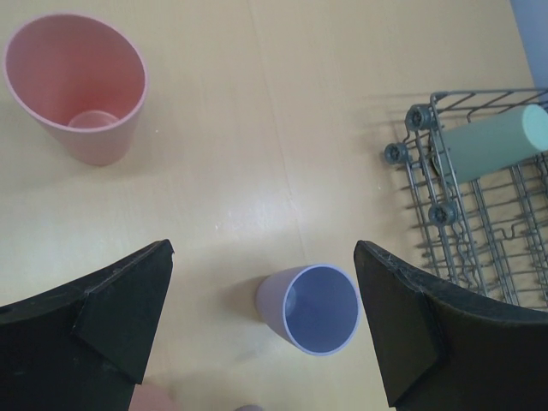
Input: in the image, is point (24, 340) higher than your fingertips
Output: no
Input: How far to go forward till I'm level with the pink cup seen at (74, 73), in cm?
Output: 17.6 cm
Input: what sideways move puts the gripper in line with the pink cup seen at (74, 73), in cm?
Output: left: 15.8 cm
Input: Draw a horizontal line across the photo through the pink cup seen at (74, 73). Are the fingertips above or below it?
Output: below
